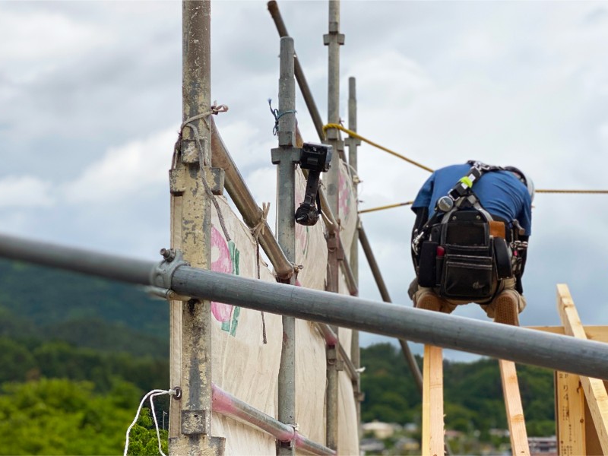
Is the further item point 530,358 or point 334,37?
point 334,37

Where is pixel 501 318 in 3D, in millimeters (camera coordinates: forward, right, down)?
(7332, 1365, 621)

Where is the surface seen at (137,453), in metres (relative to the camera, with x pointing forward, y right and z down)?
(4.11, -0.63, 0.86)

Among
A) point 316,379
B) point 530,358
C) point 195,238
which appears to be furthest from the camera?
point 316,379

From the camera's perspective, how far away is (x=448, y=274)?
23.0 feet

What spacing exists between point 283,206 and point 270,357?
965 mm

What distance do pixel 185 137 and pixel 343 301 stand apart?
59.1 inches

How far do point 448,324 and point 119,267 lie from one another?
0.89m

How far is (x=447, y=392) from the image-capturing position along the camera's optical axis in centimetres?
6386

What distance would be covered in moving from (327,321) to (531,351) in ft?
1.87

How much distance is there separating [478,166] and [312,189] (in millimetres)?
2279

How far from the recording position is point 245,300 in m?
3.10

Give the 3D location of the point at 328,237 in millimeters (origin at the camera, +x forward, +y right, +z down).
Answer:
(7769, 179, 69)

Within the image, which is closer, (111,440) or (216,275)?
(216,275)

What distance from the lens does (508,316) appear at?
7.31m

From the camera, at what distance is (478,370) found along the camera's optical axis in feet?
176

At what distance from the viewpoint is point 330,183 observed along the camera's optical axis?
8.10 m

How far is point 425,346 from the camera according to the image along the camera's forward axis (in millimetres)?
6668

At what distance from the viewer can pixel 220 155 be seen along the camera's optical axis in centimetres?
444

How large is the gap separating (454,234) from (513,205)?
2.18 ft

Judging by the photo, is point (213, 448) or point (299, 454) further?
point (299, 454)

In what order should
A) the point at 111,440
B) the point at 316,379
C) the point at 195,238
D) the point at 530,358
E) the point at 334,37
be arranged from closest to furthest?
1. the point at 530,358
2. the point at 195,238
3. the point at 316,379
4. the point at 334,37
5. the point at 111,440

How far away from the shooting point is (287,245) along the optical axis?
5869mm
